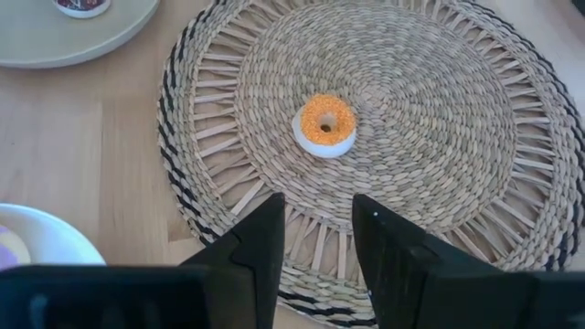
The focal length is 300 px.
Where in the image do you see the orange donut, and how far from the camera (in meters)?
[326, 123], 0.231 meters

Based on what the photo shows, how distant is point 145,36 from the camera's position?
0.276m

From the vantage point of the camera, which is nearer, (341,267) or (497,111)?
(341,267)

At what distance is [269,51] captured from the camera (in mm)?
274

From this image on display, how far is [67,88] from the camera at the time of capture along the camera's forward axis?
24.8 cm

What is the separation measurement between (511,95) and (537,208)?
108 mm

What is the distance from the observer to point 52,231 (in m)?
0.185

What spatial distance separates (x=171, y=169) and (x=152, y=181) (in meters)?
0.016

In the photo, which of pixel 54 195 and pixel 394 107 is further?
pixel 394 107

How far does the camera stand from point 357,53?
0.280 metres

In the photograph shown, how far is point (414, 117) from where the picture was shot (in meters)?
0.253

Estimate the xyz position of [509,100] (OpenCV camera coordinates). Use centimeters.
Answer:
(20.0, -5.8, 26.6)

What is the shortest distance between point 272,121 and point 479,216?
0.173 metres

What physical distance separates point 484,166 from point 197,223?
22.6 cm

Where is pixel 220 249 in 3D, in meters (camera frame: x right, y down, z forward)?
(-0.016, 0.019, 0.068)

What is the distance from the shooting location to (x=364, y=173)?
0.747 ft

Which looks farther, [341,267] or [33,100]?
[33,100]

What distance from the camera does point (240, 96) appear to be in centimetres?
25.2
